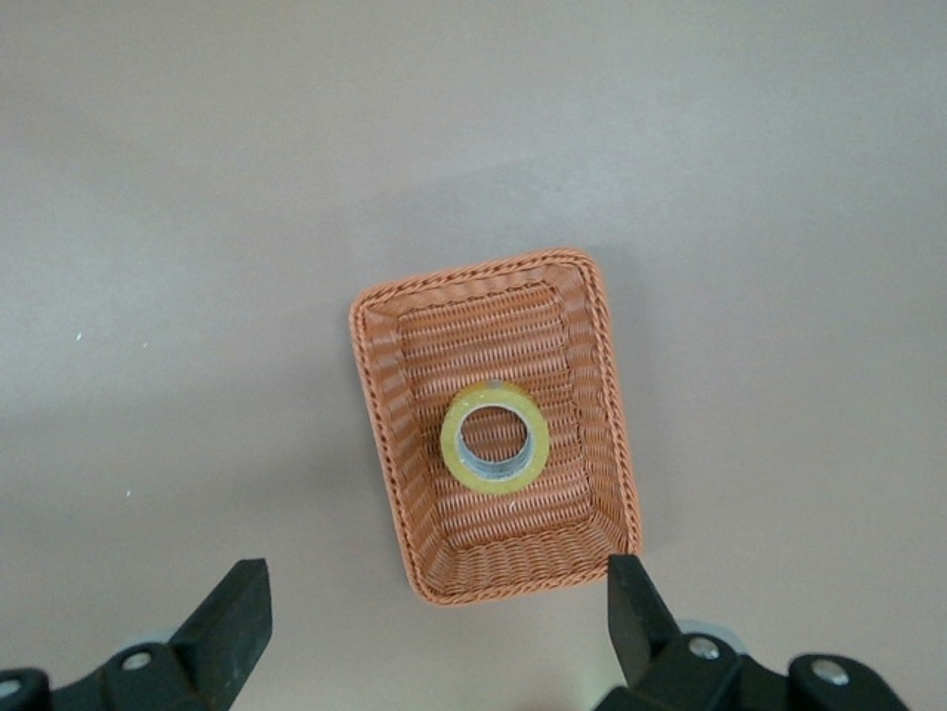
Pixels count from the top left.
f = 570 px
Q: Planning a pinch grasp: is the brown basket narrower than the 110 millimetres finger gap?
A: No
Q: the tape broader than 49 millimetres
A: Yes
